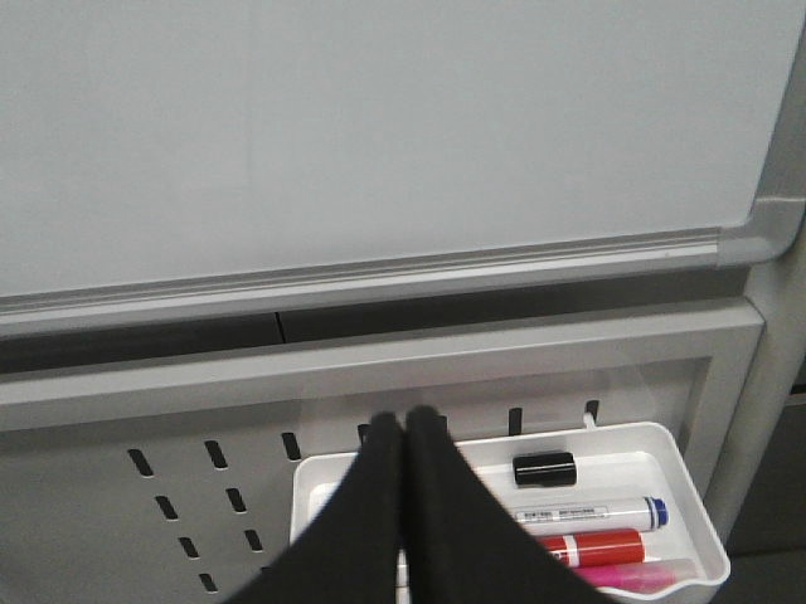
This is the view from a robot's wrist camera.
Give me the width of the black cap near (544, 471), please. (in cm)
1.9 cm
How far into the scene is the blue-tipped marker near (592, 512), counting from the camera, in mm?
308 mm
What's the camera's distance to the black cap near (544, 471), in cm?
33.0 cm
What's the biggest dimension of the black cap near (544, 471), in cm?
3.2 cm
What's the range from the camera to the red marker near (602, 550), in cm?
29.1 cm
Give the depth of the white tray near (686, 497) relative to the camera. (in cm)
30.2 cm
